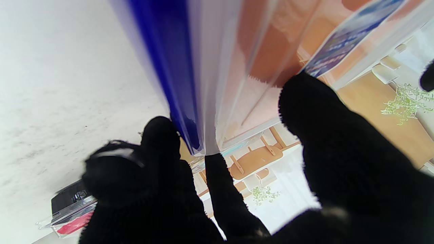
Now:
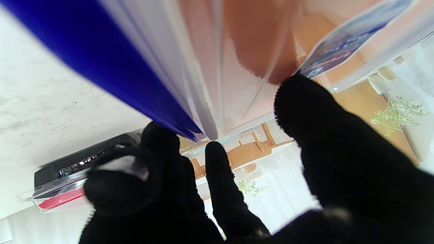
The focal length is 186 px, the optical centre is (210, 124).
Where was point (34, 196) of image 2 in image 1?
[52, 222]
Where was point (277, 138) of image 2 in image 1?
[287, 140]
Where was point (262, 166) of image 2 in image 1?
[275, 170]
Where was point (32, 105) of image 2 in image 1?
[46, 133]
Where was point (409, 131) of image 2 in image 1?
[424, 118]
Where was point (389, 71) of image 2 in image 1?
[393, 60]
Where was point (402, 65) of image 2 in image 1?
[405, 52]
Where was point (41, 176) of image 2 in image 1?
[58, 201]
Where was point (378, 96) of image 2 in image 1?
[385, 86]
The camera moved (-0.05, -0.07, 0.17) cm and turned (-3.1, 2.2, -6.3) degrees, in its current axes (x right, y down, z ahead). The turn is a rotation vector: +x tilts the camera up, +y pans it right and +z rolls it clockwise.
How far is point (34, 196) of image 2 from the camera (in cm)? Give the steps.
Match in image 1: (52, 222)
Lens distortion: small
With the camera's turn undone = (52, 222) rotated by (3.1, -2.2, 6.3) degrees = (34, 194)
Disparity in y = 194 - 196 = -2 px, too small to triangulate
Depth by eye ~ 22.5 cm
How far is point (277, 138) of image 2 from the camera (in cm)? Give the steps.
Match in image 1: (287, 140)
Lens distortion: small
With the camera's turn undone = (287, 140) rotated by (3.1, -2.2, 6.3) degrees = (277, 138)
Disparity in x = 277 - 277 = 0 px, too small to triangulate
Depth by eye ~ 62.8 cm
